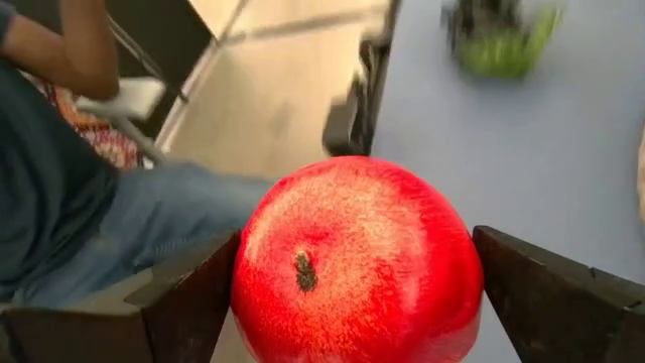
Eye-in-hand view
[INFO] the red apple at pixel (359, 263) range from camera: 7.8cm
